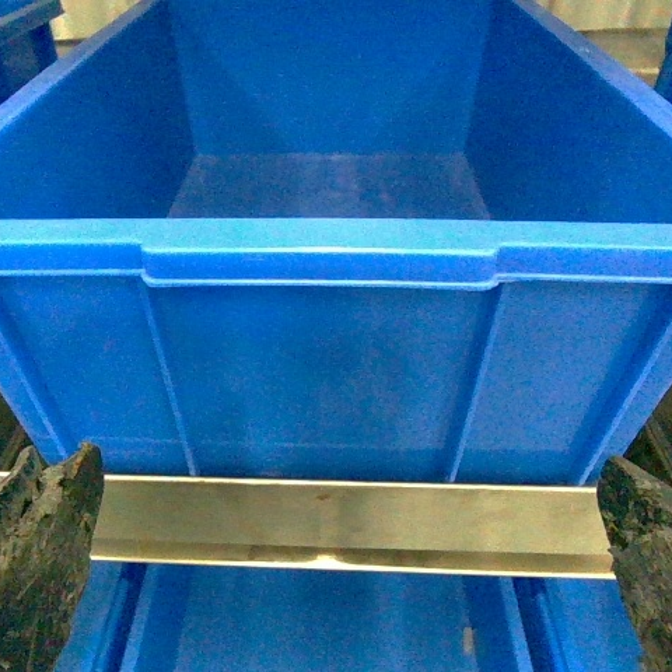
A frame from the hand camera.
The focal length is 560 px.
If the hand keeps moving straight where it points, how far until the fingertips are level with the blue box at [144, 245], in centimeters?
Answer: 9.8 centimeters
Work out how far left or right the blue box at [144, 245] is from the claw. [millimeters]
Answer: left by 60 millimeters
